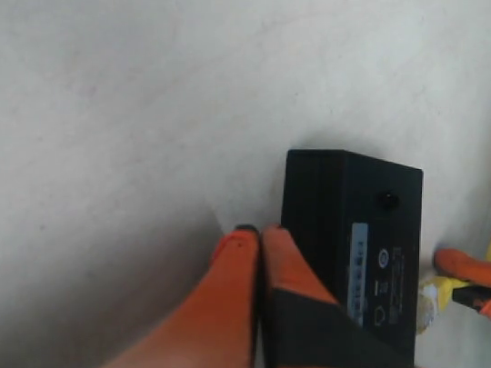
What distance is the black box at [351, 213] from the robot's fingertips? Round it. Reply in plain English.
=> The black box at [351, 213] is 3 centimeters away.
